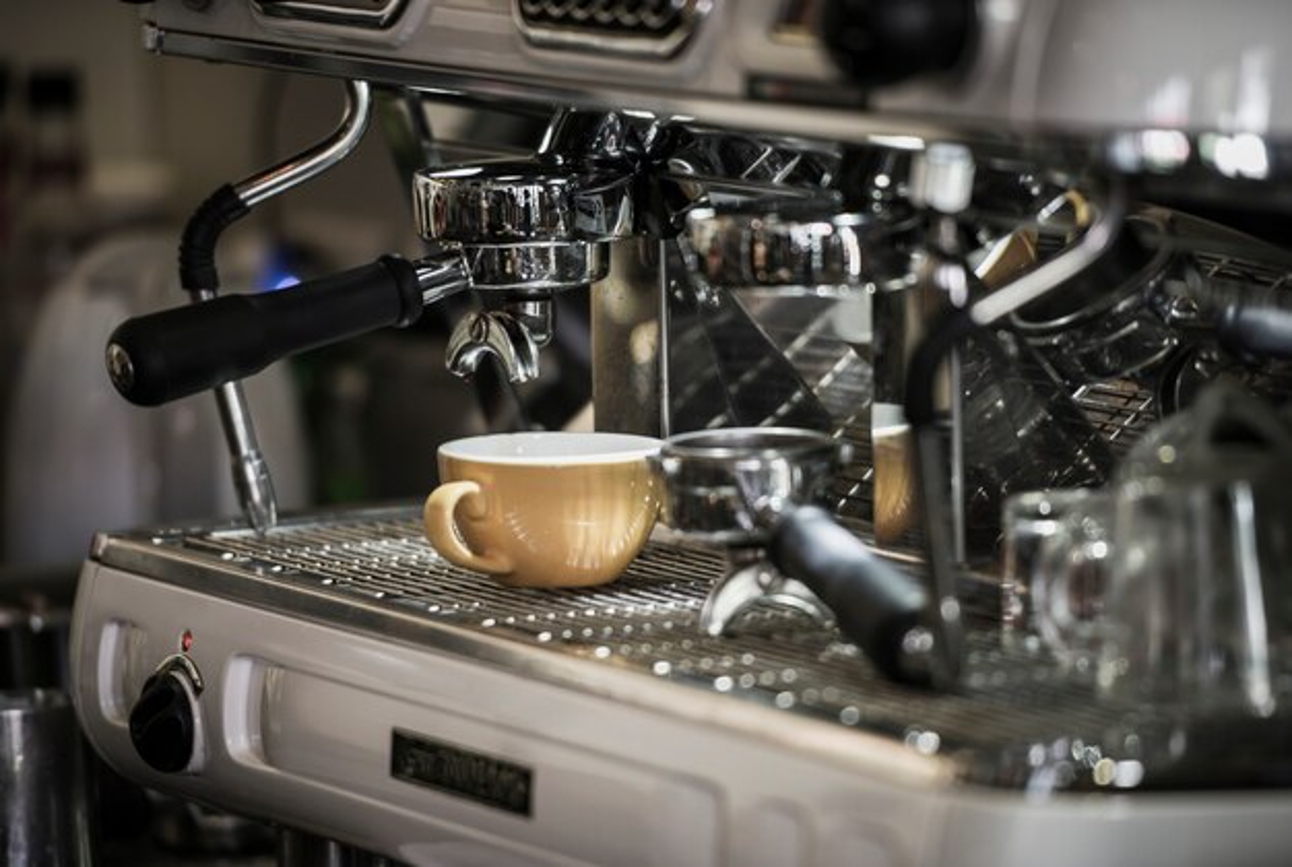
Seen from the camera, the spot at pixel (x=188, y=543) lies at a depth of 1.79 meters.
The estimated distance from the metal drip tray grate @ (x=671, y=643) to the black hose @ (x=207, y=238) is 0.37 meters.
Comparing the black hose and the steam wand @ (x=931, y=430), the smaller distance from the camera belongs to the steam wand.
